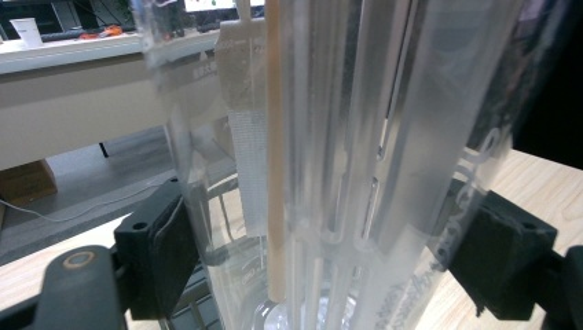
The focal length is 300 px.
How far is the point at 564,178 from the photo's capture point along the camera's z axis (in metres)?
0.39

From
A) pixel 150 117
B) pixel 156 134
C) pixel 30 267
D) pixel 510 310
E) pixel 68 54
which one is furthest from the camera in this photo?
pixel 156 134

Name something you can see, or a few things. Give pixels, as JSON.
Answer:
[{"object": "thin pale stick", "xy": [275, 158]}]

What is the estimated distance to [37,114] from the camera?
3.856ft

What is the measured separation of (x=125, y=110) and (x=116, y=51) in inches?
10.16

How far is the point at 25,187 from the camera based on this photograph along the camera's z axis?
1.47 m

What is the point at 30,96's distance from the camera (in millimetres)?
1136

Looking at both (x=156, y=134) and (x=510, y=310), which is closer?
(x=510, y=310)

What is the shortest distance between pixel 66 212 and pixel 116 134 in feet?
1.50

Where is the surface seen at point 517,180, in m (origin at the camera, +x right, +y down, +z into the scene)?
(0.298, 0.020, 0.390)

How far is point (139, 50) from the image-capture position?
4.109 feet

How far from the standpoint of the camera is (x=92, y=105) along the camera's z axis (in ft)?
4.13

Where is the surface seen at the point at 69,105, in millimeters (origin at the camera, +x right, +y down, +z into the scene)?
(-912, -247, 1215)

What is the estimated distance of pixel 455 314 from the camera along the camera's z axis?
0.808 ft

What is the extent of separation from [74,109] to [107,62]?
24.1 cm

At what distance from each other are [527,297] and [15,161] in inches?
64.83

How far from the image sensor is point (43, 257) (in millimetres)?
329

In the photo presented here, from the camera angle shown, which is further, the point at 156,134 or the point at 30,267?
the point at 156,134
